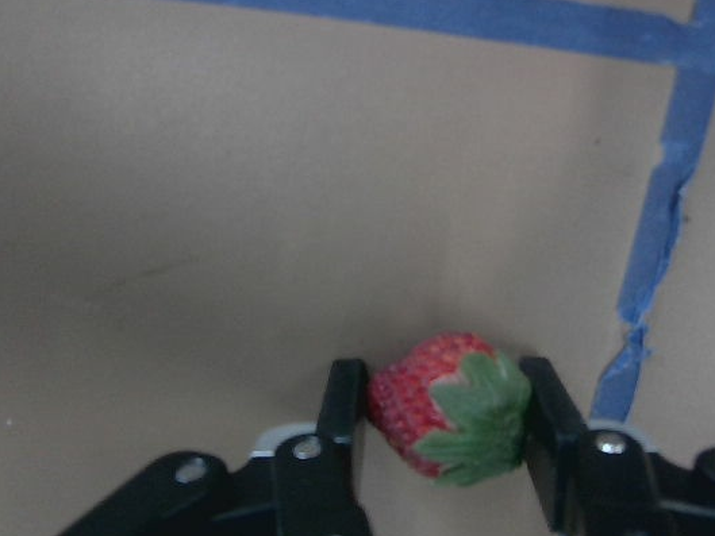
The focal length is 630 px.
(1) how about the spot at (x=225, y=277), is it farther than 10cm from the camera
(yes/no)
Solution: Yes
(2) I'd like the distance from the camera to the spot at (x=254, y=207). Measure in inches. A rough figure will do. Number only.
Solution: 5
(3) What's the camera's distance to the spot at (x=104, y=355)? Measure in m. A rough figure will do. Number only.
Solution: 0.15
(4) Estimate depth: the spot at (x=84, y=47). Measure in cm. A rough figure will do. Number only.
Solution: 13
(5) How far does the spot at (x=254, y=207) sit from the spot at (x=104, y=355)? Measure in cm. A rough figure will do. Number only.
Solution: 5
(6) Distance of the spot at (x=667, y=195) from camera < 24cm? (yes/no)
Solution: Yes
